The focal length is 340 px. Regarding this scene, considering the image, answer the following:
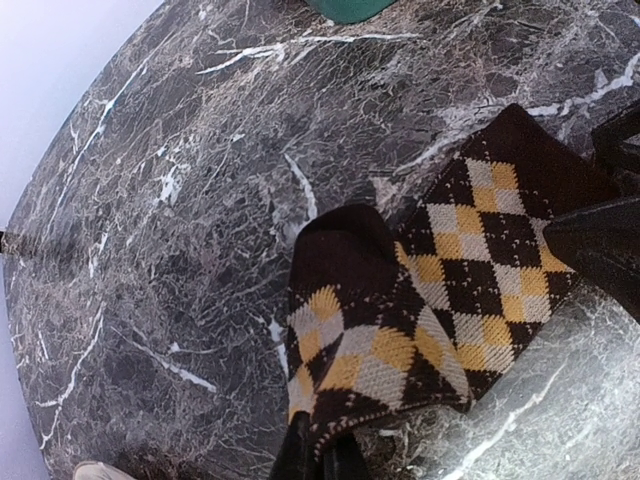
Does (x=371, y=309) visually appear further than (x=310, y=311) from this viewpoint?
No

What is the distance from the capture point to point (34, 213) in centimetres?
34.7

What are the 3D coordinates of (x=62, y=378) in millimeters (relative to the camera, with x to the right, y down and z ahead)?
(-256, 141, 269)

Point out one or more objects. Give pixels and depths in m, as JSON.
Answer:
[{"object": "diamond-check sock", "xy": [470, 271], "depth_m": 0.133}]

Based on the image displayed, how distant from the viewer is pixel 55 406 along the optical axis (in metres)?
0.27

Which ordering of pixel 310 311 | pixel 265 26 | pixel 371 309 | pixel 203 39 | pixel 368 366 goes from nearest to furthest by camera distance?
pixel 368 366 < pixel 371 309 < pixel 310 311 < pixel 265 26 < pixel 203 39

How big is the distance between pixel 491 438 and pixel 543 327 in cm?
5.5

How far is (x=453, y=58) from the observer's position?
0.16 m

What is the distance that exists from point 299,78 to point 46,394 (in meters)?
0.42

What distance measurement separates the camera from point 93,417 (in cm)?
23.9

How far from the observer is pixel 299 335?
12.9 centimetres

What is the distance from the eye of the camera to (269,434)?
168 millimetres

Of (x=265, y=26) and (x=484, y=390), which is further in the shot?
(x=265, y=26)

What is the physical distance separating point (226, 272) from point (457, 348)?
0.13 meters

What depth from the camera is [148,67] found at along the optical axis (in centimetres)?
27.5

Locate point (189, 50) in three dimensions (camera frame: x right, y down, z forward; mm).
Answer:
(-105, -164, 252)

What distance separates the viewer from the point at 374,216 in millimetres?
134
